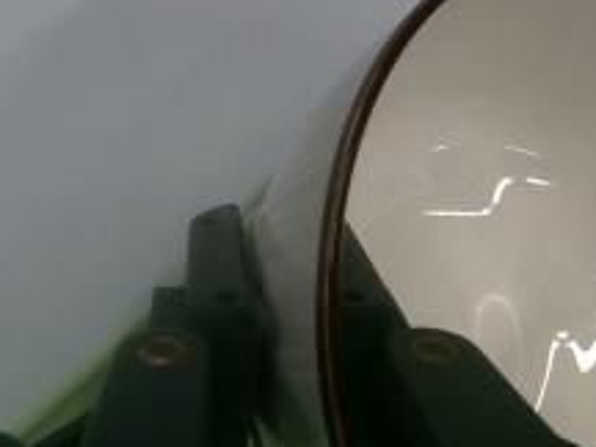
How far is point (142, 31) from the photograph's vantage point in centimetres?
12.7

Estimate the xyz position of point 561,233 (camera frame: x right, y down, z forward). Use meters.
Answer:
(0.049, 0.002, 0.123)

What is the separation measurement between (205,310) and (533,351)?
7.9cm

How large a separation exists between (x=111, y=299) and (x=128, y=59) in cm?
5.2

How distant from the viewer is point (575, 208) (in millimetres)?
122

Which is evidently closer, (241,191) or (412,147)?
(412,147)

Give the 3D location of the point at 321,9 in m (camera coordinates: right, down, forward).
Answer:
(0.005, -0.054, 0.151)

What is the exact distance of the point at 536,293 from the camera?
0.409 ft

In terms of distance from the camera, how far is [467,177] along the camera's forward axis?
11.8cm

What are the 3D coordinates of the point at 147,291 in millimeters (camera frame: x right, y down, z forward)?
(-31, 14, 118)

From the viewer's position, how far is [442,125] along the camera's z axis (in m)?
0.111

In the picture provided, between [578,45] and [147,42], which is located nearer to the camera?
[578,45]

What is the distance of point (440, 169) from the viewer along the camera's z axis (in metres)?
0.116

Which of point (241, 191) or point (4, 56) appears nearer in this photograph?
point (4, 56)

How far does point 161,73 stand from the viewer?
0.128m

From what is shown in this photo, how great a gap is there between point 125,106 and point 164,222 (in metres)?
0.026

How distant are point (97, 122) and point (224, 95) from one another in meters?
0.030

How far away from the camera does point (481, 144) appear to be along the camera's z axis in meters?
0.115

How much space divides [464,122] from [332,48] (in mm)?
51

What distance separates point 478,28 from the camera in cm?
9.8

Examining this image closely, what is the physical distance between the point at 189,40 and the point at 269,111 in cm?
2.4
